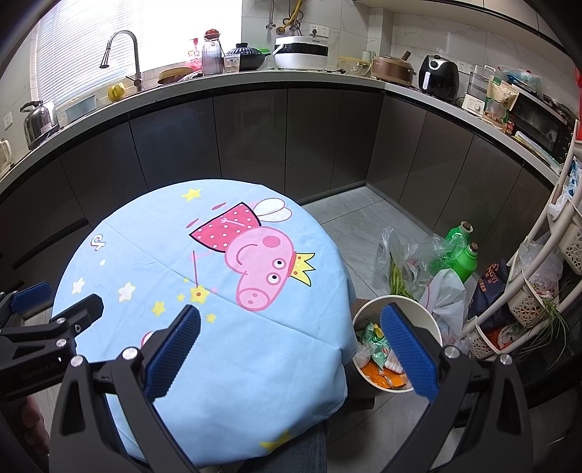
Would you say the white bin @ column 429, row 322 or the spot at pixel column 346, row 88 is farther from the camera?
the spot at pixel column 346, row 88
Depth to the spot at pixel column 444, row 190, please. Roughly is fine.
about 102 cm
hey which is further back, the spot at pixel column 296, row 319 or the spot at pixel column 194, row 66
the spot at pixel column 194, row 66
I want to know how far the spot at pixel column 134, row 317 is from the camera. Roughly is fine.
about 25 cm
What depth does the camera see the spot at pixel column 190, row 379 at? Roughly is fine.
about 21 cm
Report the point-to-point distance between the spot at pixel column 134, row 317 and the white bin @ column 429, row 322. Roughly is fine.
about 52 cm
